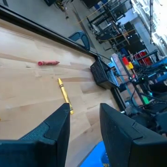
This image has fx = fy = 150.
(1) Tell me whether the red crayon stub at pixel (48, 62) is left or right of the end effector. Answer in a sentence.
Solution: It's left for the red crayon stub at pixel (48, 62).
